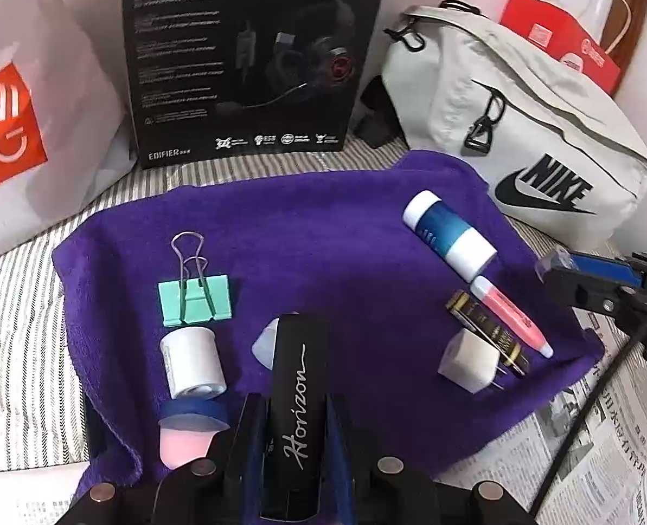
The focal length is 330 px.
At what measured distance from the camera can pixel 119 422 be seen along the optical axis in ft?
0.392

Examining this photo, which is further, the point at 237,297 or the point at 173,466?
the point at 237,297

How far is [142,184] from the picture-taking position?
0.883ft

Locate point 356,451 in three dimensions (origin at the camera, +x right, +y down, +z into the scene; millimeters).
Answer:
(10, 51, 80)

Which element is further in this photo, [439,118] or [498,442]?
[439,118]

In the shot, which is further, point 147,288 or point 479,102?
point 479,102

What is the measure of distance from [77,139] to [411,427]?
0.301m

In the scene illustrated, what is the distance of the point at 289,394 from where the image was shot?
112mm

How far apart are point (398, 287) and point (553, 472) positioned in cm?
18.7

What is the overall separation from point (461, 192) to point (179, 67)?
271mm

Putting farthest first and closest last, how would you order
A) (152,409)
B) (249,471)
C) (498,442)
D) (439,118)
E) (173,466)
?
1. (439,118)
2. (498,442)
3. (152,409)
4. (173,466)
5. (249,471)

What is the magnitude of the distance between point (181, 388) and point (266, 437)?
5.9cm

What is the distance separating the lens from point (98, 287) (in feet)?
0.528

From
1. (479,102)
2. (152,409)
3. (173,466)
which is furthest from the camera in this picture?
(479,102)

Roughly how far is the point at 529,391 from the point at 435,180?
0.196 m

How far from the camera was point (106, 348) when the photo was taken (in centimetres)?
14.1

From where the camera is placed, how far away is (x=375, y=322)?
0.212 metres

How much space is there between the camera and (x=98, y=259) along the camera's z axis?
0.173 m

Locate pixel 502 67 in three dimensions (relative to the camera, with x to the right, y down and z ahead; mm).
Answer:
(175, -197, 250)

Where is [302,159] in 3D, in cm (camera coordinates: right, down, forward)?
(-2.0, -10.6, 33.1)

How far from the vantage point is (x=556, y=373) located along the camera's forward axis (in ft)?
0.603

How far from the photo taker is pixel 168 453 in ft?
0.402

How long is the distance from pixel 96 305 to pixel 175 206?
0.285 ft
